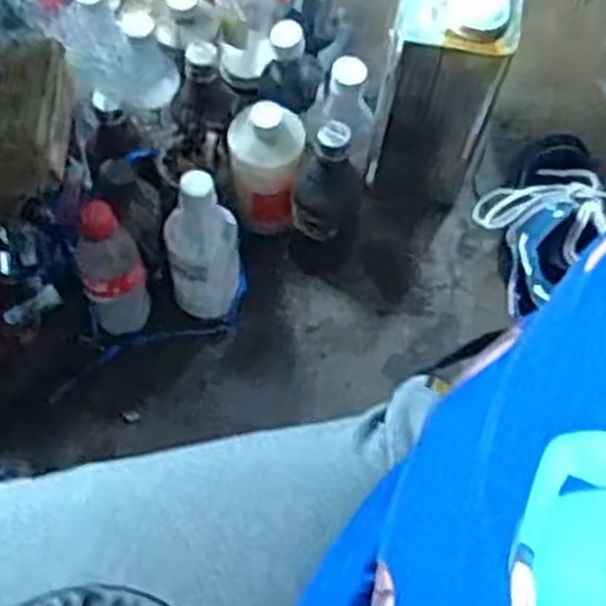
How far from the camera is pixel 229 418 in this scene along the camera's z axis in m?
0.88

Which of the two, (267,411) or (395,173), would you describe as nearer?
(267,411)

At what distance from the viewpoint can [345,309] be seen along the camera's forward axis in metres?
0.93

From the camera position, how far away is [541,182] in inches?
36.29

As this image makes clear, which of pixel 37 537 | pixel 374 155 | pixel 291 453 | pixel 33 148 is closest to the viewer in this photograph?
pixel 37 537

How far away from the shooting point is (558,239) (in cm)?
85.4

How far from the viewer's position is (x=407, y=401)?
0.43 meters

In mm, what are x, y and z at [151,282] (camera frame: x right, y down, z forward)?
(-155, -19, 895)

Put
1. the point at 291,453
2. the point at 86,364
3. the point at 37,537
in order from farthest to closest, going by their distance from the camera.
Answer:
the point at 86,364 > the point at 291,453 > the point at 37,537

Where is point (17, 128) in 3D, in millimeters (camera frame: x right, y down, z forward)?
(-191, -114, 589)

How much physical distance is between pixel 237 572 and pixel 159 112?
63.1 cm

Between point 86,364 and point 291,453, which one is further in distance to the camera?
point 86,364

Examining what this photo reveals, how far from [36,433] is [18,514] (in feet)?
1.56

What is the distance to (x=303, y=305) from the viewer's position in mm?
927

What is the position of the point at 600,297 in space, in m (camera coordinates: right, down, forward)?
(0.065, 0.000, 0.200)

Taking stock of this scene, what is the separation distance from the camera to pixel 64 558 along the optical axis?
35.8 centimetres

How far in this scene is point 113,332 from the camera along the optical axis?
889 millimetres

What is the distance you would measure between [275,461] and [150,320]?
52.2 cm

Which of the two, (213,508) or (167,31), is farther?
(167,31)

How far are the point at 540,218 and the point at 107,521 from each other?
635 millimetres

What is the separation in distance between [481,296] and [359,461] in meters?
0.58

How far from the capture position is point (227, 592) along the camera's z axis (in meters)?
0.35

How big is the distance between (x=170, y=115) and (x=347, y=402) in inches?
13.29
